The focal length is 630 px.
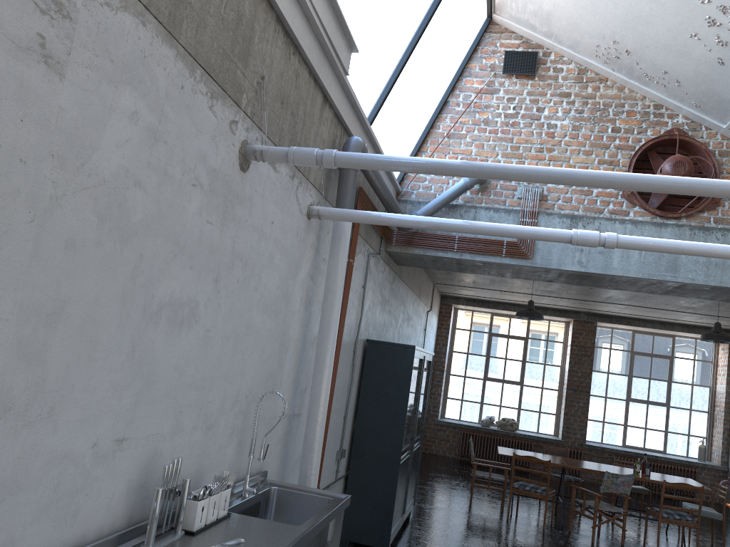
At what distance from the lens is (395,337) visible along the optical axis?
9432 millimetres

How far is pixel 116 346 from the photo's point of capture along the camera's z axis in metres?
2.52

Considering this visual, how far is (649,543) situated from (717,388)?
23.3 feet

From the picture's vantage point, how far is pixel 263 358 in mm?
4137

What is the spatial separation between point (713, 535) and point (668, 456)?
487 cm

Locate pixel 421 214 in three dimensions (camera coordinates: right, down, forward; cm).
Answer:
(68, -70, 758)

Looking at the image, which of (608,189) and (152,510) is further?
(608,189)

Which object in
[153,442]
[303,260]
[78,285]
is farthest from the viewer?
[303,260]

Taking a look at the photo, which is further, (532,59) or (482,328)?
(482,328)

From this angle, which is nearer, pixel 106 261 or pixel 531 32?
pixel 106 261

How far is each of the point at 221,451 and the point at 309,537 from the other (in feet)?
2.44

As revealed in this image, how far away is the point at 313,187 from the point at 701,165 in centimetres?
530

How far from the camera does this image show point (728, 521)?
12011mm

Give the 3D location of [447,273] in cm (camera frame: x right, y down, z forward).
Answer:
(159, 1, 1221)

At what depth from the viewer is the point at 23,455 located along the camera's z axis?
208 centimetres

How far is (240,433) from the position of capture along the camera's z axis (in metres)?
3.90

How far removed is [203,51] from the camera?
2.93 meters

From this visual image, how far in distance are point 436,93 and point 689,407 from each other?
37.9ft

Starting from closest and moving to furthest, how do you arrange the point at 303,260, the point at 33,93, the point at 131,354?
the point at 33,93
the point at 131,354
the point at 303,260

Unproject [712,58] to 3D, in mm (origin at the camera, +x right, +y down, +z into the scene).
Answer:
(3466, -2144, 6305)

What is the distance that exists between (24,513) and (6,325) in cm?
67

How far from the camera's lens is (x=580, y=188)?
7.59 m

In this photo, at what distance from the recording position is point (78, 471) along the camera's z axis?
2369 millimetres
